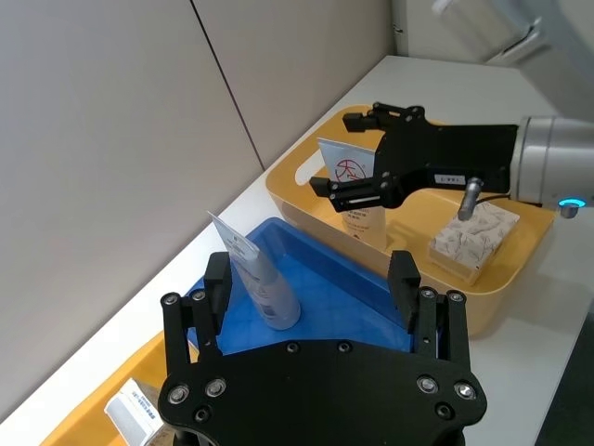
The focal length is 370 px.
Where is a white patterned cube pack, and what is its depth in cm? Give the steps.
Location: (472, 241)
Endpoints: (445, 269), (495, 206)
Size in the image = √((495 - 445)² + (269 - 206)²) = 80 px
Real size ≈ 10.0 cm
Depth = focal length · real size / size in the image = 370 · 10.0 / 80 = 46.2 cm
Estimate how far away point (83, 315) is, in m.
0.48
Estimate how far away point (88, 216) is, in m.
0.44
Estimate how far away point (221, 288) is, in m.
0.16
